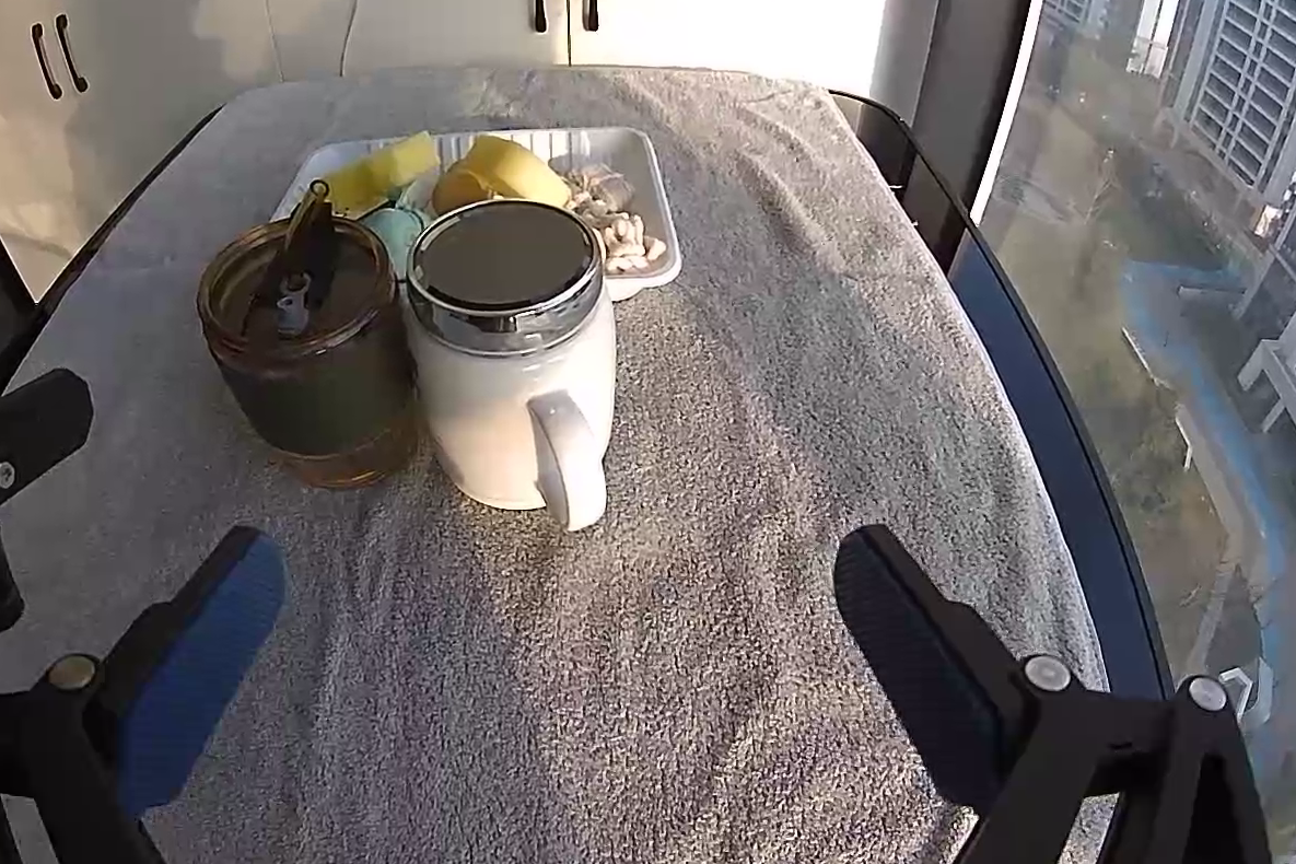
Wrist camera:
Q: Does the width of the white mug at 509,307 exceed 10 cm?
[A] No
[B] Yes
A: A
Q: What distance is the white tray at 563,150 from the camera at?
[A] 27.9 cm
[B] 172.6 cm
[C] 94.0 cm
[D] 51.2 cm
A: D
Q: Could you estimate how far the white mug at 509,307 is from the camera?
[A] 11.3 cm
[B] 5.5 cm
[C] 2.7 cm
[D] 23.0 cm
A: D
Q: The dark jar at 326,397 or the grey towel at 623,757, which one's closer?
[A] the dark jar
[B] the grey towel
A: B
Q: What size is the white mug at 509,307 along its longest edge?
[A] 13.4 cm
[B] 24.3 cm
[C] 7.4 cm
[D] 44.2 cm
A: A
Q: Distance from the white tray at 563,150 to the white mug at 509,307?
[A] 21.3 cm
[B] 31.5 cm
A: B
